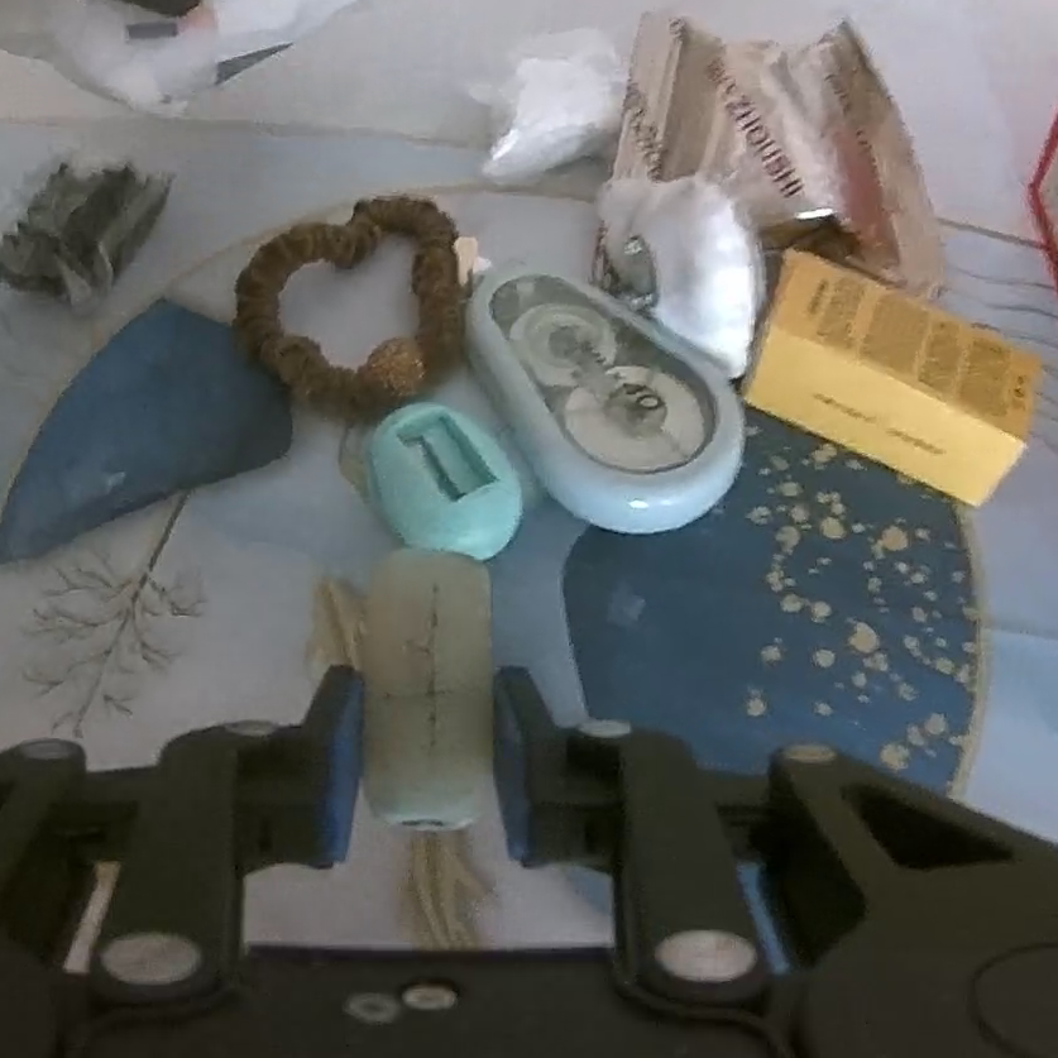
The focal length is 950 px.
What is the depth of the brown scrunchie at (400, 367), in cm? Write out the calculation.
Physical span ≈ 5.9 cm
Edges: (250, 356), (459, 274)
Apparent span = √((459 − 250)² + (356 − 274)²) = 225 px
Distance = focal length × physical span / apparent span = 950 × 5.9 / 225 = 24.9 cm
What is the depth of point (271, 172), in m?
0.297
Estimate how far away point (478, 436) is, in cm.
21.1
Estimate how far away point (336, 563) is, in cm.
21.6
